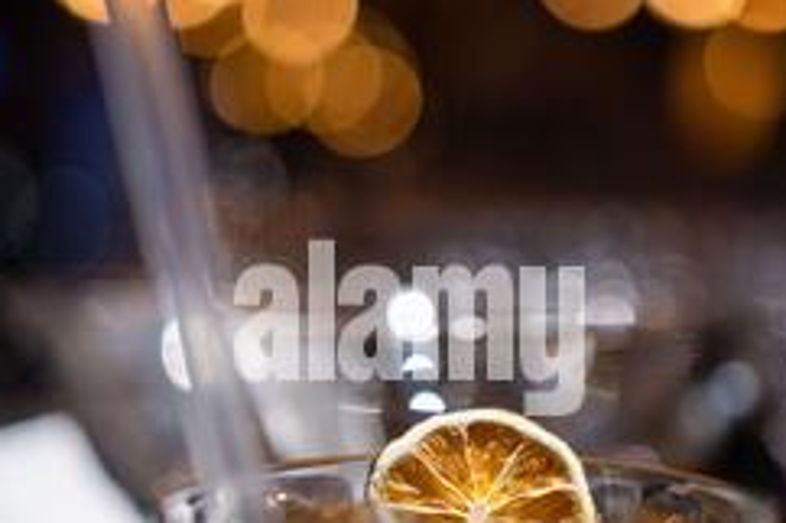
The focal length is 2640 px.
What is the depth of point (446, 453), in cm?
39.1
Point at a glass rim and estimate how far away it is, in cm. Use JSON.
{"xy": [738, 501], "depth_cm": 36.7}
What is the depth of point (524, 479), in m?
0.385
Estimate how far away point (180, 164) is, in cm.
35.1
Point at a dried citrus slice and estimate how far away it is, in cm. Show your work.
Pixel: (485, 482)
Edges: (371, 469), (589, 495)
Span in the image = sqrt((589 - 371)^2 + (495 - 469)^2) = 220 px
Actual span ≈ 3.2 cm
Distance = focal length * actual span / span in the image = 2640 * 3.2 / 220 = 38.4 cm
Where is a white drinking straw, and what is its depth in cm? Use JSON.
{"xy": [170, 186], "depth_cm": 35.1}
